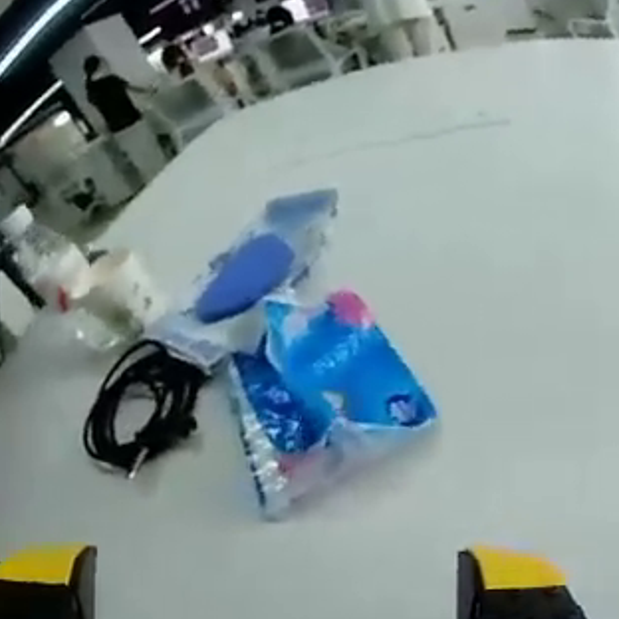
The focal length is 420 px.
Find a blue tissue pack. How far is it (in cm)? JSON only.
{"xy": [298, 385], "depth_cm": 24.2}
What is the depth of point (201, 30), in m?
2.753
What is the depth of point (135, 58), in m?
3.689
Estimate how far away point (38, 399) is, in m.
0.436
